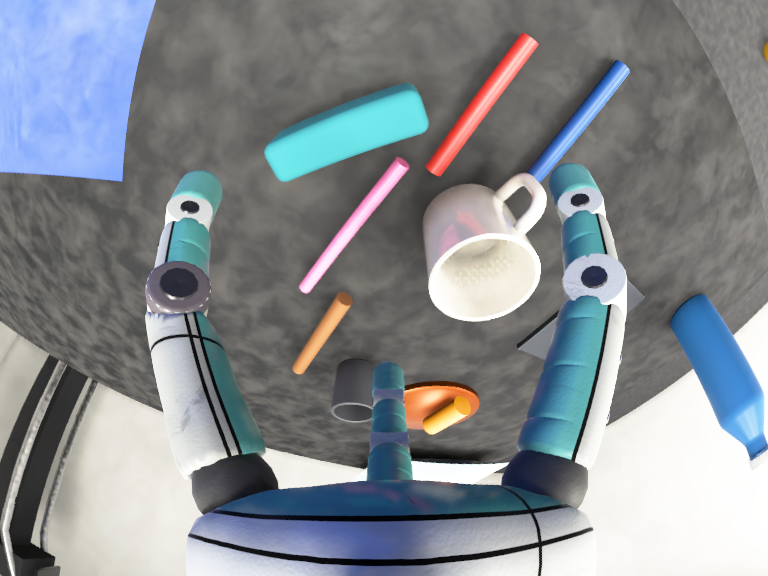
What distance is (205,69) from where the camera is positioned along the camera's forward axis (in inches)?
8.04

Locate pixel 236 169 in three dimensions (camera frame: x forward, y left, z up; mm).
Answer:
(271, 136, 109)

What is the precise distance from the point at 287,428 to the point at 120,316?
0.421 meters

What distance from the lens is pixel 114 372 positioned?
0.559m

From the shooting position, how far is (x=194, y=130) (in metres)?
0.241

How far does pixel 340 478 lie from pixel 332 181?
3021 millimetres

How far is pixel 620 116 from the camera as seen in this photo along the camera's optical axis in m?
0.221

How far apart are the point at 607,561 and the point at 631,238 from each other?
11.661 ft

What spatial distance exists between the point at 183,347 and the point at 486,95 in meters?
0.253

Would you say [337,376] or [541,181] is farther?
[337,376]

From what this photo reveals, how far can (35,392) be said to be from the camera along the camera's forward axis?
3.463 feet

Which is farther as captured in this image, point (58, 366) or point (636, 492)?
point (636, 492)

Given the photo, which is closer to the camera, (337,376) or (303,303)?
(303,303)

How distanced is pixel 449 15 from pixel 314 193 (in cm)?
19.4

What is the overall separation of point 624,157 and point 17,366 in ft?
12.195

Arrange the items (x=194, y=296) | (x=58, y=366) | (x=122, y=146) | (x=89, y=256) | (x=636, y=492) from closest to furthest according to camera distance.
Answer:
(x=194, y=296) < (x=122, y=146) < (x=89, y=256) < (x=58, y=366) < (x=636, y=492)

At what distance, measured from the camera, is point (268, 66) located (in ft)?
0.687

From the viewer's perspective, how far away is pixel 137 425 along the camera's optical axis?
1.999 metres

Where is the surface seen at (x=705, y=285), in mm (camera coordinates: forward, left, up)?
(362, -531, 4)

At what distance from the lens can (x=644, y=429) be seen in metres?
2.251

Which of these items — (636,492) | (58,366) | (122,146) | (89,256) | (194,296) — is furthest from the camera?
(636,492)

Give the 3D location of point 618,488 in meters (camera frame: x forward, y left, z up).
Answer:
(2.196, -2.254, -1.927)

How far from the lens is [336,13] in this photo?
0.601ft
